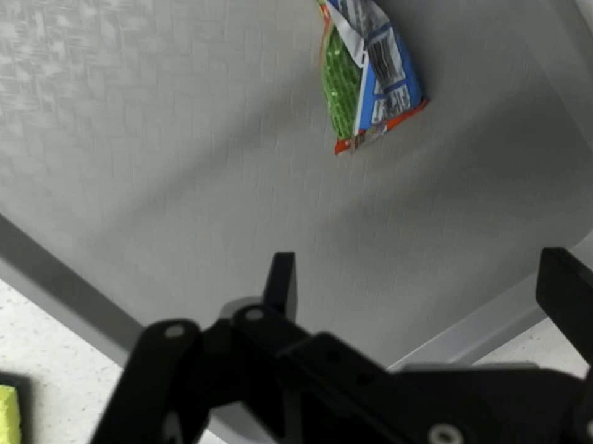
Any idea how far pixel (32, 409) is from pixel (378, 393) (centimeters)?

approx. 32.1 cm

Any idea how far pixel (498, 273) is from pixel (114, 167) (centimeters)?

approx. 22.4 cm

Any idea how far pixel (490, 398) is from pixel (289, 296) (centimeters)?

approx. 6.3 cm

Quick one: depth of pixel (225, 346) (centimeters)?

approx. 11.2 cm

distance from camera to pixel (498, 273) (centimeters)?

approx. 26.2 cm

Can you tell me which is farther away, pixel (114, 167) or pixel (289, 296)?

pixel (114, 167)

What distance separates pixel (490, 398) from the camera (centimeters)?

approx. 8.3 cm

How much distance separates the camera from pixel (32, 409) (centimeters)?

approx. 31.8 cm

